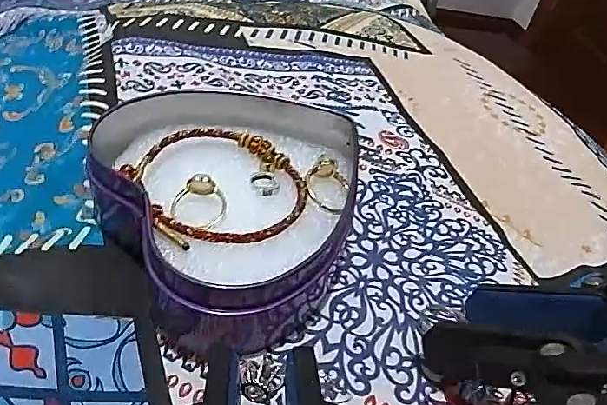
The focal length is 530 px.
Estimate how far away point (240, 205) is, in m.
0.185
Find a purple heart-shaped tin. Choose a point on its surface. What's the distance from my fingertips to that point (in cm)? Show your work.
Where the fingertips would meet: pixel (264, 370), depth ~ 13.1 cm
Purple heart-shaped tin: pixel (256, 293), depth ~ 14.8 cm
Forward = object depth - fingertip depth = 14.8 - 13.1 = 1.7 cm
Right of the fingertips ~ -0.2 cm
Down from the fingertips ~ -1.7 cm
Straight-line distance = sqrt(forward**2 + right**2 + down**2) = sqrt(1.7**2 + (-0.2)**2 + (-1.7)**2) = 2.4 cm
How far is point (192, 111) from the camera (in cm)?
20.7
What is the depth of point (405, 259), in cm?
21.2
